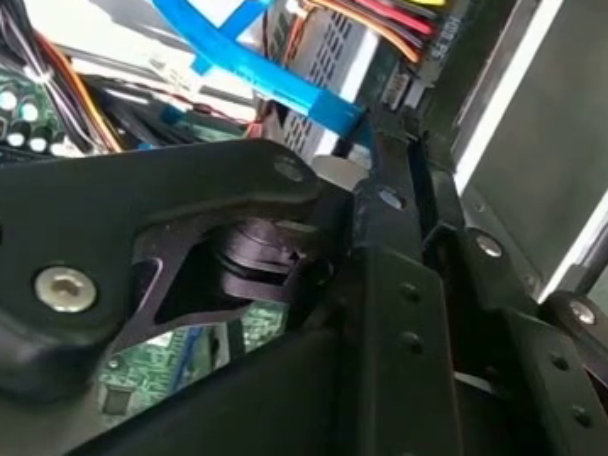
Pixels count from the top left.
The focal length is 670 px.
distance from camera to pixel [519, 424] ... 3.4 in
front-most of pixel [563, 217], pixel [27, 180] ... pixel [27, 180]
pixel [302, 107] depth ... 6.2 in
pixel [337, 239] → pixel [302, 107] length ... 1.9 in
distance camera to pixel [337, 239] ... 4.7 in
spatial distance pixel [519, 424] to pixel [27, 180] ... 2.8 in
pixel [451, 5] to pixel [563, 217] straight line ... 4.3 in
